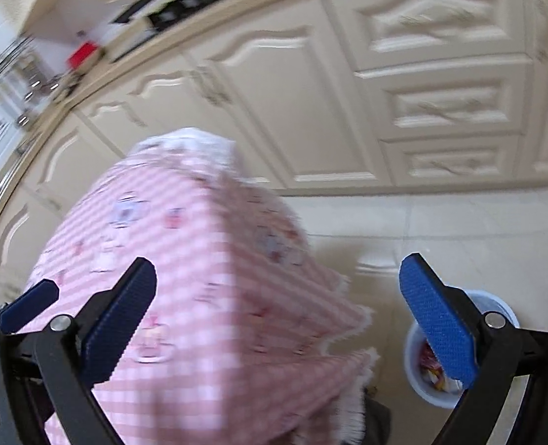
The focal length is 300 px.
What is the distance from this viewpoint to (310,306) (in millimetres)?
349

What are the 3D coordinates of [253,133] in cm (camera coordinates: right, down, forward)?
(-6.5, -27.5, 92.3)

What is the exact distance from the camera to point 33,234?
101.8cm

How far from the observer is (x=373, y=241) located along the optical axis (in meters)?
0.99

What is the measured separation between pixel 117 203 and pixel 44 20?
1899 mm

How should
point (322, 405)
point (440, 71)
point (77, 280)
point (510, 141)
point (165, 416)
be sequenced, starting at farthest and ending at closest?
point (510, 141), point (440, 71), point (77, 280), point (322, 405), point (165, 416)

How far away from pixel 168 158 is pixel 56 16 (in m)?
1.88

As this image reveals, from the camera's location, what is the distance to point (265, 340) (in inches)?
10.50

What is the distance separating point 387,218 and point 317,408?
31.32 inches

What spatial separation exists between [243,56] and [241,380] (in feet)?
2.24

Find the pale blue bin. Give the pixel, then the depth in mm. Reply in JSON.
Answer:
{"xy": [416, 382], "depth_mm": 499}

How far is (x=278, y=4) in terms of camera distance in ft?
1.64

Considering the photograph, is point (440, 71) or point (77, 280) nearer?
point (77, 280)

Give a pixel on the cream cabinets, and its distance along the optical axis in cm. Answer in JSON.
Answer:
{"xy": [439, 65], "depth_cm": 50.7}

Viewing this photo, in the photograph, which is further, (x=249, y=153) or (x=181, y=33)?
(x=249, y=153)

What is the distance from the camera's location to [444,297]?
8.7cm

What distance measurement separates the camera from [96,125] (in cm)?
118.8

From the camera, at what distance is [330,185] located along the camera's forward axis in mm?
1057

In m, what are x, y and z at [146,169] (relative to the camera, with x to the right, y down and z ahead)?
(-0.200, -0.077, 0.443)

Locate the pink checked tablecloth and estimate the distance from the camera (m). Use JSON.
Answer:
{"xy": [196, 313], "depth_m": 0.255}
